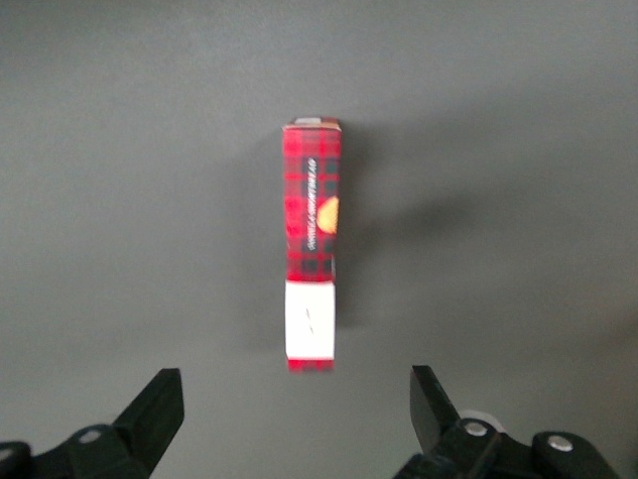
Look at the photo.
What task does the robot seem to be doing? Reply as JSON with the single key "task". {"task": "reaching to pick up an item from a flat surface"}
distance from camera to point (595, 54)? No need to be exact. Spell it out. thirty-four centimetres
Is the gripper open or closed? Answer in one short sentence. The gripper is open.
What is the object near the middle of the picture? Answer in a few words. a narrow red plaid box
